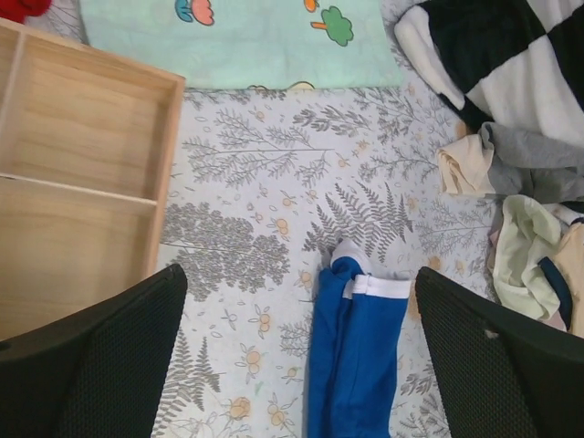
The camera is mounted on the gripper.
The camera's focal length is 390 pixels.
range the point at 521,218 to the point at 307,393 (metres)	0.383
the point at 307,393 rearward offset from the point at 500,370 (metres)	0.290
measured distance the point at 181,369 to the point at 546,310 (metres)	0.457
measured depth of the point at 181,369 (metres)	0.333
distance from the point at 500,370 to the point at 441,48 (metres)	0.568
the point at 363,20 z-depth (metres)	0.501
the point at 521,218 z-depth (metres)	0.533
